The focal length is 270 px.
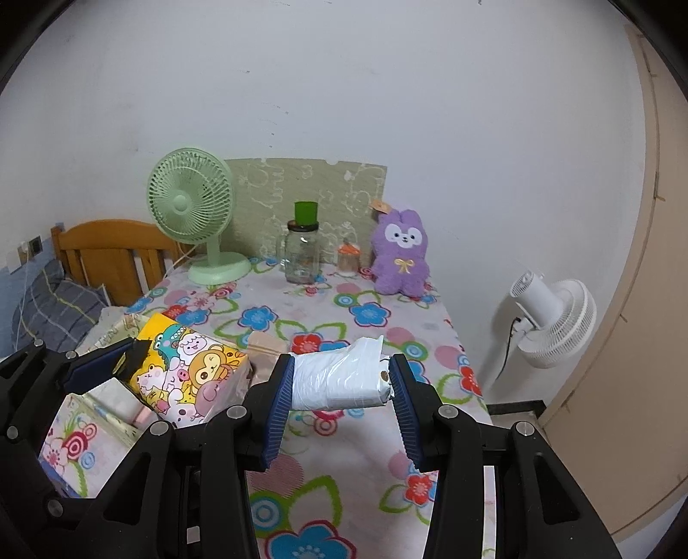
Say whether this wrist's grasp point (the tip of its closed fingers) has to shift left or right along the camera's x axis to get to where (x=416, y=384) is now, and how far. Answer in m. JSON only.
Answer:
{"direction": "right", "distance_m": 0.026}

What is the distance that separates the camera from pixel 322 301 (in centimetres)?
55.0

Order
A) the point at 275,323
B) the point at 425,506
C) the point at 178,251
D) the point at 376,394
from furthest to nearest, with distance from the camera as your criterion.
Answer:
the point at 178,251 > the point at 275,323 > the point at 425,506 > the point at 376,394

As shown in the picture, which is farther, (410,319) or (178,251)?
(178,251)

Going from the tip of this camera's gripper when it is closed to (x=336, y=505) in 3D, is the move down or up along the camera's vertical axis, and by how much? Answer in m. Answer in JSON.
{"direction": "down", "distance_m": 0.178}

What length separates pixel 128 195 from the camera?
636 millimetres

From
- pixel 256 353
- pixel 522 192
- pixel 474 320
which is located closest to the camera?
pixel 256 353

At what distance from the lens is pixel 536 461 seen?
0.162 ft

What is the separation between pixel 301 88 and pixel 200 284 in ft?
1.795

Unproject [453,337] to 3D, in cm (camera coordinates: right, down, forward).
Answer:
(21.6, 8.2, 47.7)

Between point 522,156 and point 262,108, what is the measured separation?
27.99 inches

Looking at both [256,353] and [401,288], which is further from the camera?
[401,288]

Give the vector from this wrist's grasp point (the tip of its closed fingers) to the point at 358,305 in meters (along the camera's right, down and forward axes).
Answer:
(0.033, -0.015, 0.421)

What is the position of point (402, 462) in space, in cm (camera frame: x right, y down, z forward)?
(7.0, 19.4, 25.5)

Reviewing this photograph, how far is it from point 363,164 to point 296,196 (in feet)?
0.632

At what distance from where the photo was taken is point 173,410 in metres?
0.091

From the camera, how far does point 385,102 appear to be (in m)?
0.517

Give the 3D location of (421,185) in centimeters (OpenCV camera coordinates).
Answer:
(20.3, -27.8, 61.7)

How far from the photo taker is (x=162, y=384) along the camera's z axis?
0.332 feet

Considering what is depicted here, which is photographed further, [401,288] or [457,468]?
[401,288]

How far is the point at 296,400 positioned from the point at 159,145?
34.07 inches

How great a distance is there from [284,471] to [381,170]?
2.113 feet

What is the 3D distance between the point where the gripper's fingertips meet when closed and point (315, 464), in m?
0.196

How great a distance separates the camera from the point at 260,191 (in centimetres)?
64.6

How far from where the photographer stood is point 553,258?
2.193ft

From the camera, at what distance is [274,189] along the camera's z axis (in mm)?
643

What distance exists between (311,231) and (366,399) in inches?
19.63
